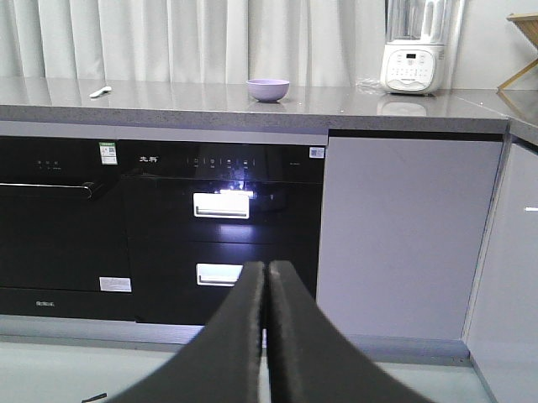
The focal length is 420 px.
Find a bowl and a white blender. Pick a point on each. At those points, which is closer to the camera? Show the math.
Bowl: pixel (267, 90), depth ≈ 121.9 cm
White blender: pixel (417, 23), depth ≈ 145.0 cm
Compare the depths: 121.9 < 145.0
Closer: bowl
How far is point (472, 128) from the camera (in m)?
1.078
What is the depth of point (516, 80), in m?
1.606
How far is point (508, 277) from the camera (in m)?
1.063
